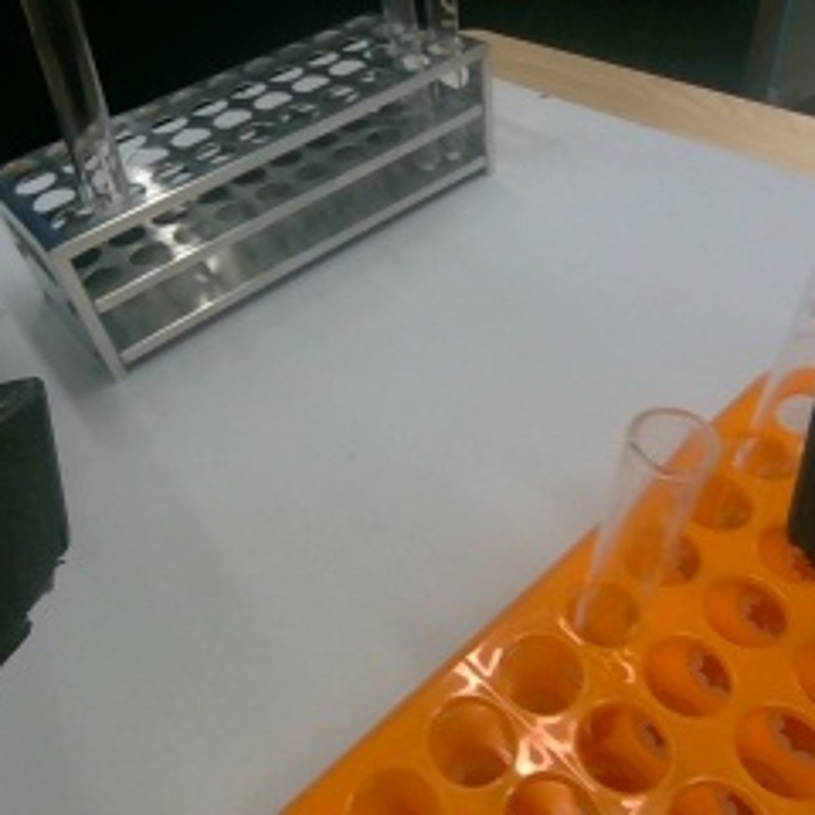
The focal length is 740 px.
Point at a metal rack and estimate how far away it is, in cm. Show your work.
Location: (297, 147)
Opposite edges: (213, 79), (314, 260)
Span in the image = √((314 − 213)² + (260 − 79)²) = 207 px
Actual span ≈ 11.1 cm
Depth = focal length × actual span ÷ span in the image = 740 × 11.1 ÷ 207 = 39.7 cm
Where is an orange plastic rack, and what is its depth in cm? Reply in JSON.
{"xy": [755, 711], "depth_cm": 15.5}
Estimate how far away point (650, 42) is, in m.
1.472
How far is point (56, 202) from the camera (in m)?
0.320
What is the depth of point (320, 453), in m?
0.293
